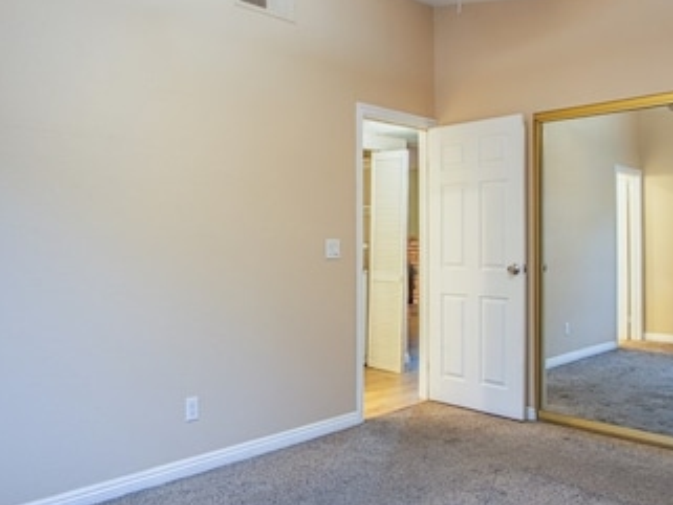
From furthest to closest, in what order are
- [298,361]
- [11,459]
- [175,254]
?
1. [298,361]
2. [175,254]
3. [11,459]

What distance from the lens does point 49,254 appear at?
2665mm

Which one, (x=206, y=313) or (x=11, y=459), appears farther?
(x=206, y=313)

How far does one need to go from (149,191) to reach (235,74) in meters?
0.82

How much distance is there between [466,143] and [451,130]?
0.15 meters

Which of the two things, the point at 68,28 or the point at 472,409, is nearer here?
the point at 68,28

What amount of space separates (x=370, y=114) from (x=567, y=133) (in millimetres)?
1321

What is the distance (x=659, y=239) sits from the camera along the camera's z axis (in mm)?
4307

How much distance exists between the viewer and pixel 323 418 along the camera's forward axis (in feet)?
12.7

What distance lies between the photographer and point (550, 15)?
4.07 metres

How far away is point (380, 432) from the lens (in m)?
3.92

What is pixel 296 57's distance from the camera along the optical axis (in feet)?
11.9

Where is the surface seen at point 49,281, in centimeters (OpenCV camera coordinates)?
(-123, 12, 267)

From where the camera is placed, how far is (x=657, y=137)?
12.9 feet

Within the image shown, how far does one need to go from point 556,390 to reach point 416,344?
2665mm

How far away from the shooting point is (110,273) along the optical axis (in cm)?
286

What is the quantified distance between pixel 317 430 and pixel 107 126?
7.01ft

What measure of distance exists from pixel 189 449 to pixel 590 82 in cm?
322

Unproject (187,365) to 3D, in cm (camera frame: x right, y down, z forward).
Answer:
(-75, 57, 316)

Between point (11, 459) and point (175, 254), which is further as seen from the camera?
point (175, 254)

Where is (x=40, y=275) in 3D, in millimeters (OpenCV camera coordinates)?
(-1256, 95, 2644)

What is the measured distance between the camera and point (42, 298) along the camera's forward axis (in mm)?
2651

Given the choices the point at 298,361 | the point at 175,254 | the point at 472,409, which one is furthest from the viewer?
the point at 472,409
